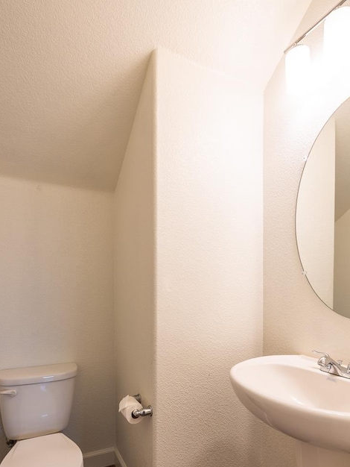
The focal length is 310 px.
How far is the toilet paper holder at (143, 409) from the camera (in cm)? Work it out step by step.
Edge pixels: (139, 393), (139, 418)
Actual span ≈ 11.2 cm
Span in the image = 418 - 393 = 25 px
Distance = focal length · actual span / span in the image = 310 · 11.2 / 25 = 138.9 cm
